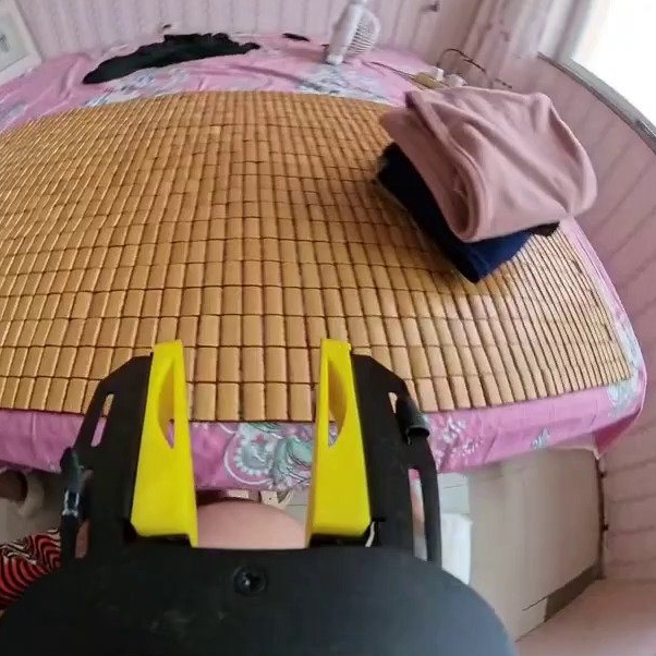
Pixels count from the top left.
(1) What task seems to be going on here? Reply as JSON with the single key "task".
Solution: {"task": "folding and stacking clothes"}
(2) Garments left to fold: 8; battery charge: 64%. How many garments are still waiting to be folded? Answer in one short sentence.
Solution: There are 8 garments left to fold.
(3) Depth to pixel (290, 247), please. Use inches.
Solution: 15 in.
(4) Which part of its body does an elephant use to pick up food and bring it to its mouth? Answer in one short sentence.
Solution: An elephant uses its trunk to pick up food.
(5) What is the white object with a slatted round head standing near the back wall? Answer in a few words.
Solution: Probably a small fan
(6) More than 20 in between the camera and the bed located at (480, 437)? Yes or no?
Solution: No.
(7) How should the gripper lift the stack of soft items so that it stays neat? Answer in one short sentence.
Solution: Support the stack from underneath and keep it level so the folds don't come undone.
